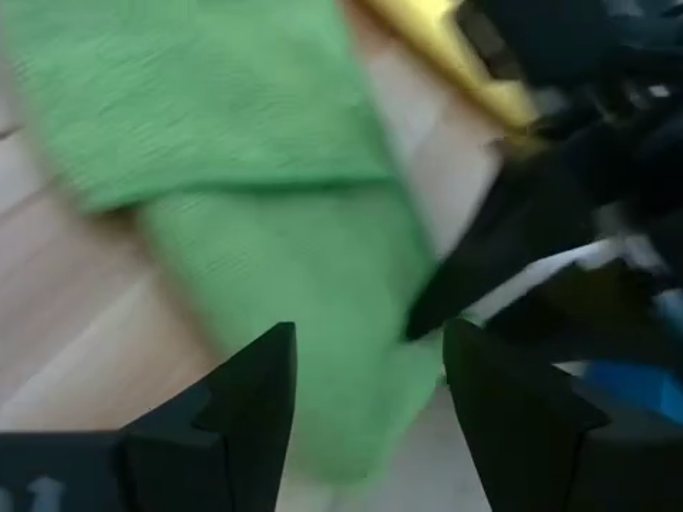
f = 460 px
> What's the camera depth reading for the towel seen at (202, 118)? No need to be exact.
Maybe 15 cm.
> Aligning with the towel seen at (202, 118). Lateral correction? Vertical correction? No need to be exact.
Just 5 cm to the left and 5 cm up.
